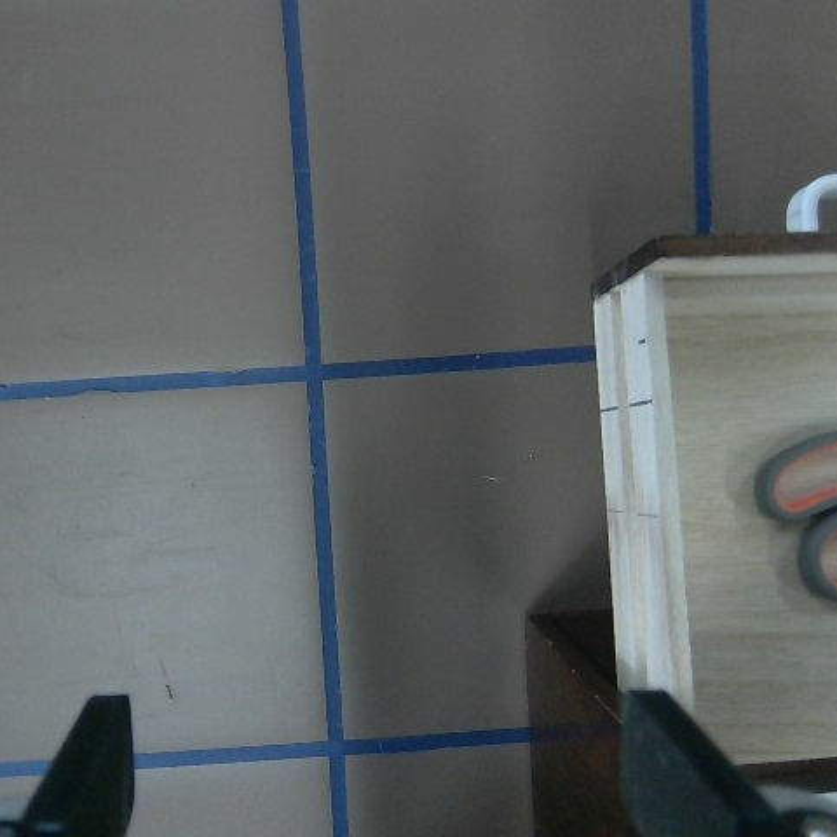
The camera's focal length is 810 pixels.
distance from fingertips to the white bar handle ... 0.323 metres
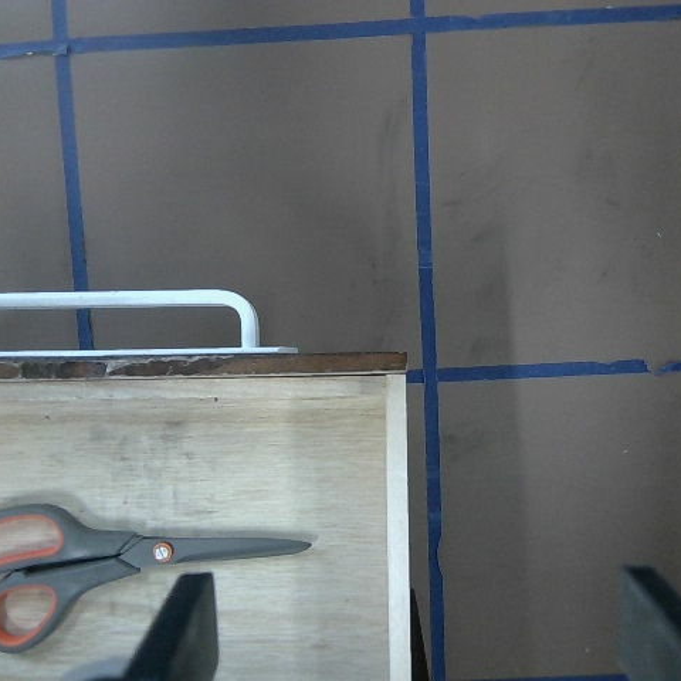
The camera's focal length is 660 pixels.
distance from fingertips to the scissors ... 0.279 metres
